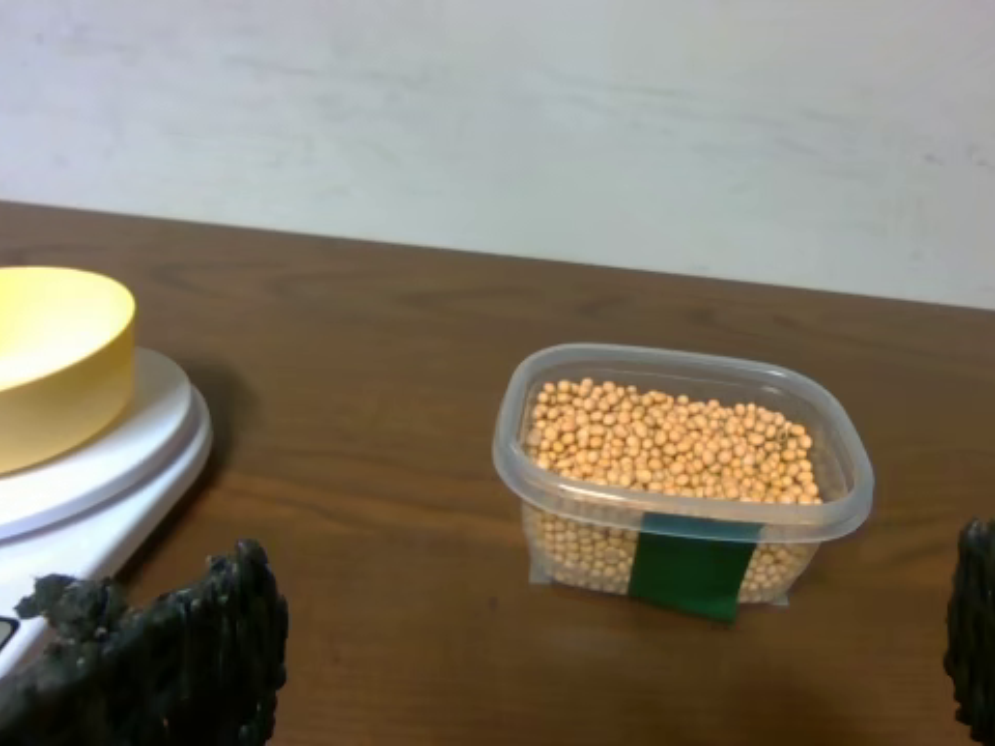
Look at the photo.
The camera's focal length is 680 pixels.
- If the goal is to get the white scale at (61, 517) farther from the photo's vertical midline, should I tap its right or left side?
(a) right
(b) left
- a
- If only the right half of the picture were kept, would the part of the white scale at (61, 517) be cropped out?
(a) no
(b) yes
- b
